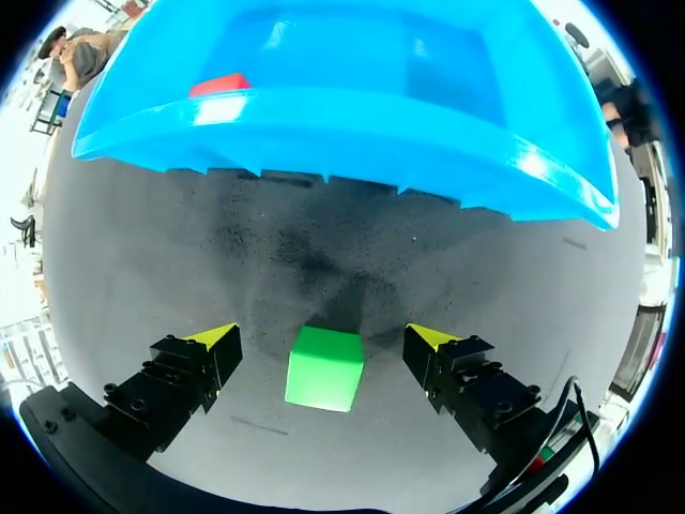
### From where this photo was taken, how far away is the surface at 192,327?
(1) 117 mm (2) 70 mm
(1)

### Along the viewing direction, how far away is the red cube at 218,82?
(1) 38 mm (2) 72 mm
(2)

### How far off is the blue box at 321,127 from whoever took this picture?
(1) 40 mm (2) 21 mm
(1)

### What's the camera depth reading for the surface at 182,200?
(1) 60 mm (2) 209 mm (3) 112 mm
(3)

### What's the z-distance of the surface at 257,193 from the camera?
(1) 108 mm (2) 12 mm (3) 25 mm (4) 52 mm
(1)

